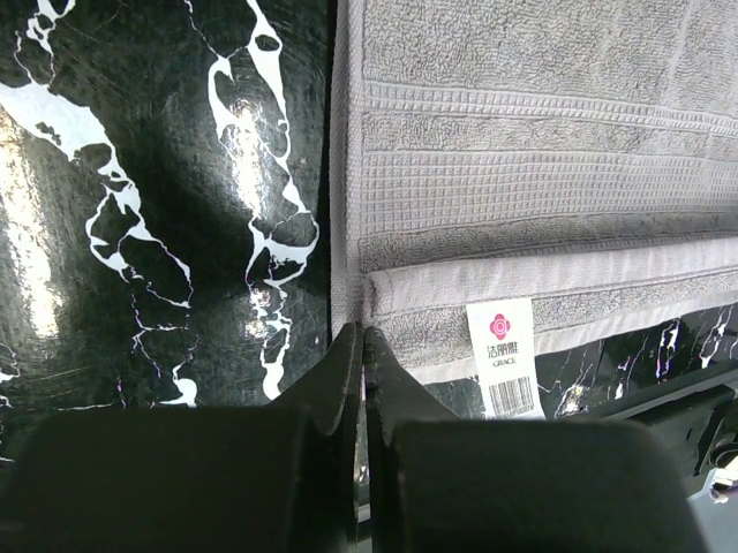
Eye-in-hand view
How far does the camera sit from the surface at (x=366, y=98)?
The surface at (x=366, y=98) sits about 5.9 in away.
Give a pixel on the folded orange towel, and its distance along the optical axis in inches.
This photo doesn't show any folded orange towel.
